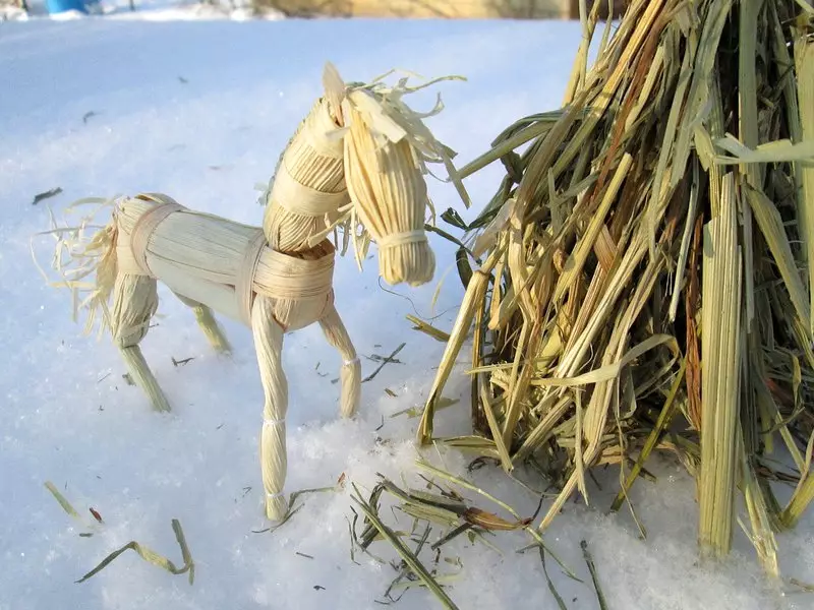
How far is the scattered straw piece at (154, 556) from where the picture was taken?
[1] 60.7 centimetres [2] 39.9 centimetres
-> [2] 39.9 centimetres
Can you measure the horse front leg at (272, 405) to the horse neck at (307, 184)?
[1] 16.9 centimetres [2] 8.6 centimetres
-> [2] 8.6 centimetres
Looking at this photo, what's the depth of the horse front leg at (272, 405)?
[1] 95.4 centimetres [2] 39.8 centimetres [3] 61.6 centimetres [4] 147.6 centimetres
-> [2] 39.8 centimetres
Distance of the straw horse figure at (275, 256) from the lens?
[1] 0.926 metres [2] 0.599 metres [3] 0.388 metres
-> [3] 0.388 metres
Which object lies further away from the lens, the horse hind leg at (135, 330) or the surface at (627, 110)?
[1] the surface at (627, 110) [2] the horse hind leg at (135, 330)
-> [2] the horse hind leg at (135, 330)
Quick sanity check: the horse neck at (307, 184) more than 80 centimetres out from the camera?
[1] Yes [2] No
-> [2] No
